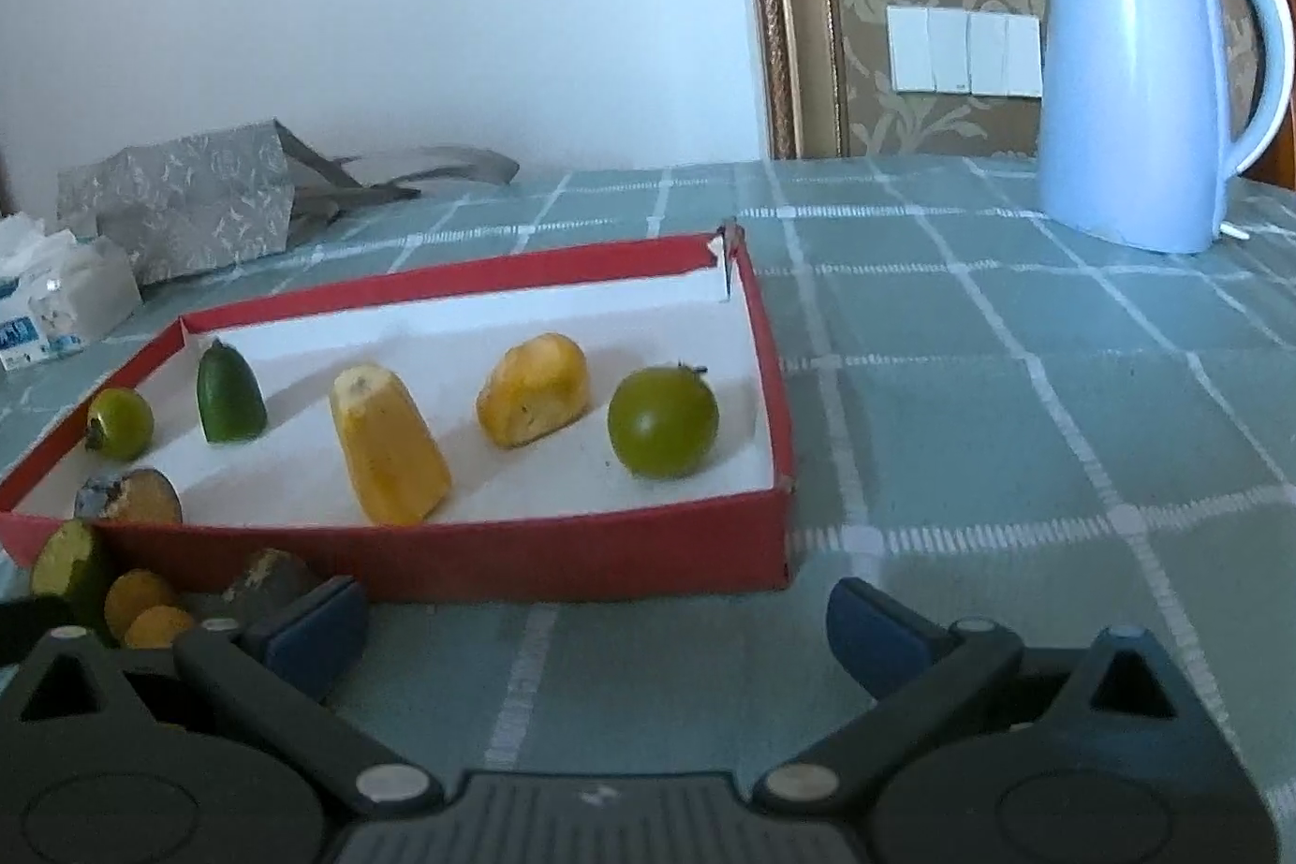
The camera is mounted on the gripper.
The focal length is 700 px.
Question: To bring the green round fruit @ (662,413) to the blue kettle, is the motion to the right or to the left in the image? Return JSON.
Answer: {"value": "right"}

Question: The blue kettle is where the green round fruit @ (662,413) needs to go. Does it have to move closer to the camera or farther from the camera? Return JSON.
Answer: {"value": "farther"}

Question: In the image, should the green round fruit @ (662,413) move up or down to reach the blue kettle? Return JSON.
Answer: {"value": "up"}

Question: So the gripper opens to 0.8 inches. Is the green round fruit @ (662,413) too wide for it? Return JSON.
Answer: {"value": true}

